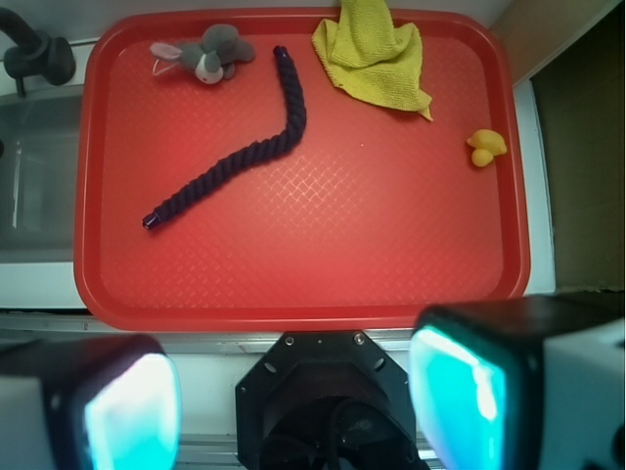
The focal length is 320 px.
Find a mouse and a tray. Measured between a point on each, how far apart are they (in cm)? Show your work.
Mouse: pixel (211, 55), depth ≈ 27.0 cm
Tray: pixel (292, 293), depth ≈ 28.7 cm
Offset in the image plane ≈ 21.7 cm
Depth offset = 28.7 - 27.0 = 1.7 cm
Straight-line distance = sqrt(offset in the image plane^2 + depth offset^2) = sqrt(21.7^2 + 1.7^2) = 21.8 cm
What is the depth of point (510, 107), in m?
0.296
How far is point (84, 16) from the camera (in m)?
0.286
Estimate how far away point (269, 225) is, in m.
0.292
